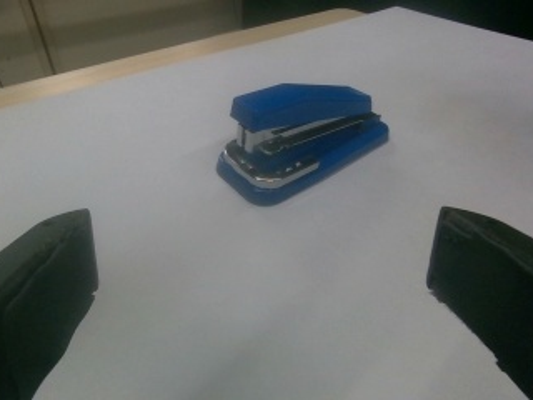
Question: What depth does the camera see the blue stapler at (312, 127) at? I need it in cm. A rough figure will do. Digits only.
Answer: 24

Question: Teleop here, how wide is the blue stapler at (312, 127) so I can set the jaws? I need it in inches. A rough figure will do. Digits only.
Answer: 3

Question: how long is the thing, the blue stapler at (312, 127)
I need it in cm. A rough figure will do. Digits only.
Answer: 12

